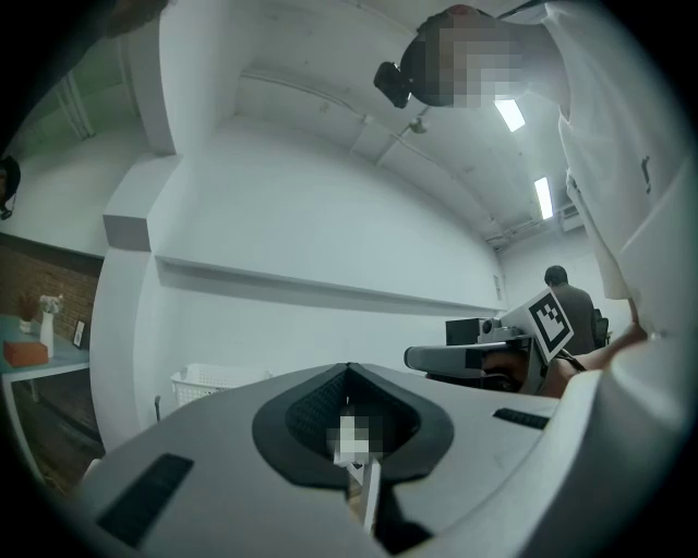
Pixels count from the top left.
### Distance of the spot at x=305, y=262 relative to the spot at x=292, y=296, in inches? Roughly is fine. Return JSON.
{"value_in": 10}

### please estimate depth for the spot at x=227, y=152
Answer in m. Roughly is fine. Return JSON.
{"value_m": 0.93}

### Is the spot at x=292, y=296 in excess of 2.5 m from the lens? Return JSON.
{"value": false}

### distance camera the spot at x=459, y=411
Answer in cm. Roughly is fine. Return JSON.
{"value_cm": 4}

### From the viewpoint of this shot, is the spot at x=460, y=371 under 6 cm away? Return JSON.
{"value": false}

